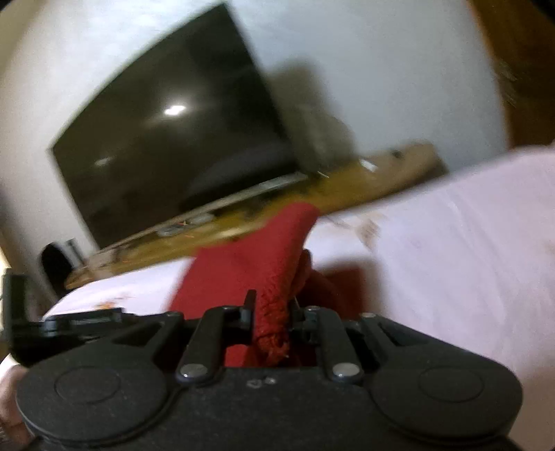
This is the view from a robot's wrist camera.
Point to a dark TV. Don't guess: give "N/A" if it isn't shown.
(166, 138)
What's the range from the camera to the point at (206, 65), in cm?
About 71.3 cm.
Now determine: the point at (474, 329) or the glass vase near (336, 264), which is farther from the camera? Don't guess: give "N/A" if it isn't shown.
N/A
Can you see whether the point at (160, 356) or the point at (69, 153) is farther from the camera?
The point at (69, 153).
